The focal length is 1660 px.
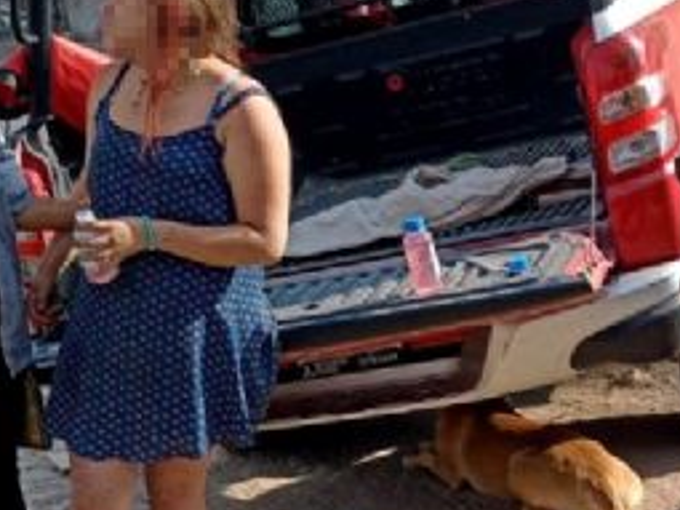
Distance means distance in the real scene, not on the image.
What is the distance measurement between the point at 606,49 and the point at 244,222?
1243 mm

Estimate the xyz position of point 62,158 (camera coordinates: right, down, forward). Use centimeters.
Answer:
(-87, -30, 516)

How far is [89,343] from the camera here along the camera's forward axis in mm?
3996

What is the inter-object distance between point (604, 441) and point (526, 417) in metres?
0.31

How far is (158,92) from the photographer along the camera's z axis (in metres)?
3.96

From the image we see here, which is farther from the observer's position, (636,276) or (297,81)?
(297,81)

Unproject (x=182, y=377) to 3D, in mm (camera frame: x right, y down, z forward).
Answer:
(-374, 292, 3940)

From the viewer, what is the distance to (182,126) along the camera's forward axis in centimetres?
391

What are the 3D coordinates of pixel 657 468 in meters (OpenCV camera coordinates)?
(1.00, 0.68, 5.48)

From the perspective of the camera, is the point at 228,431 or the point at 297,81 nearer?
the point at 228,431

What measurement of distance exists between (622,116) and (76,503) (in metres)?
1.77

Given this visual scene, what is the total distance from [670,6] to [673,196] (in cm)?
62

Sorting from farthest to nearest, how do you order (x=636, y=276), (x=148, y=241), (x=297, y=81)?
(x=297, y=81)
(x=636, y=276)
(x=148, y=241)

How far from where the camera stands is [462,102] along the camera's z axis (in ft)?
19.4

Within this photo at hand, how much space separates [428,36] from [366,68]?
27 cm

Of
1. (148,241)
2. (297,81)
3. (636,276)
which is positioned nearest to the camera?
(148,241)

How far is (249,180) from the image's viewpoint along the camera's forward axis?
3872mm

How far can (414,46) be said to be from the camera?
5.39m

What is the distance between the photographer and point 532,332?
178 inches

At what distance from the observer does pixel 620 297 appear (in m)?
4.52

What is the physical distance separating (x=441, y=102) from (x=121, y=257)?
7.61 ft

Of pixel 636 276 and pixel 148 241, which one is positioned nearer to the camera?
pixel 148 241

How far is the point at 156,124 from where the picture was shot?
155 inches
